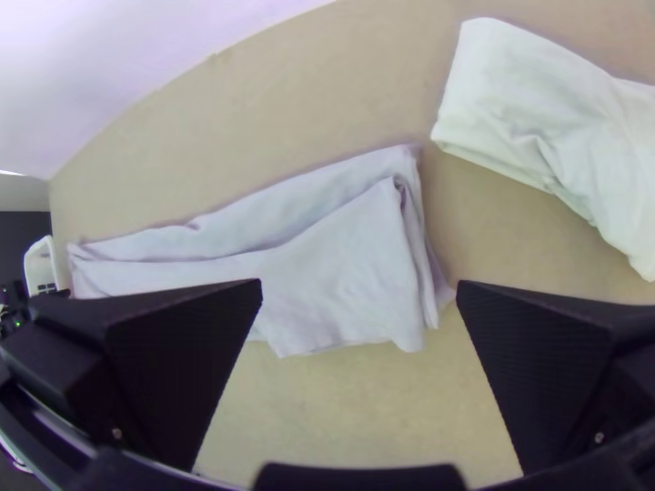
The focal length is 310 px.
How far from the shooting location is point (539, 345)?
58mm

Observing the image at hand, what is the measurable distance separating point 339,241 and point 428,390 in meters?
0.19

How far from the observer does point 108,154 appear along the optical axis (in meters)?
0.43

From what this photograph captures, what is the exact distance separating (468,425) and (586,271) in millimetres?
216

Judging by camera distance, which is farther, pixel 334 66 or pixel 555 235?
pixel 334 66

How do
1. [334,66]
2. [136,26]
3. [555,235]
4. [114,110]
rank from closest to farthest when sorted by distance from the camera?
[555,235], [334,66], [136,26], [114,110]

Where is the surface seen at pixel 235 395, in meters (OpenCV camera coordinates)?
(-0.130, 0.209, 0.384)

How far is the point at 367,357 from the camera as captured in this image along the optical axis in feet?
1.05

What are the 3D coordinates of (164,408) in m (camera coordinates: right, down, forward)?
(-0.039, 0.039, 0.059)

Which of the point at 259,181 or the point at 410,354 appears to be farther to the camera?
the point at 259,181

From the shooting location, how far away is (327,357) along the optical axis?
33.4 cm

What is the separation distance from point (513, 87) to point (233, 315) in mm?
268

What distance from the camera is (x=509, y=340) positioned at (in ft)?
0.23

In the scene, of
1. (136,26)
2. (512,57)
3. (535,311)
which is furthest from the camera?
(136,26)

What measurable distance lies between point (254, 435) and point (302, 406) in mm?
112

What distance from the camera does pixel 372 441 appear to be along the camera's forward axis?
0.33 m

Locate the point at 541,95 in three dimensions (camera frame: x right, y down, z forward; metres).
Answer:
(0.185, -0.127, 0.201)

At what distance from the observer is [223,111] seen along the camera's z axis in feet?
1.13

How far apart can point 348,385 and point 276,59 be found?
385mm

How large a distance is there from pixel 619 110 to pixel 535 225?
0.492 ft

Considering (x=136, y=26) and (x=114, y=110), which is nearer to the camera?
(x=136, y=26)

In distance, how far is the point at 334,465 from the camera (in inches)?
13.90

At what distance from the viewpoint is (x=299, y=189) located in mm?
321
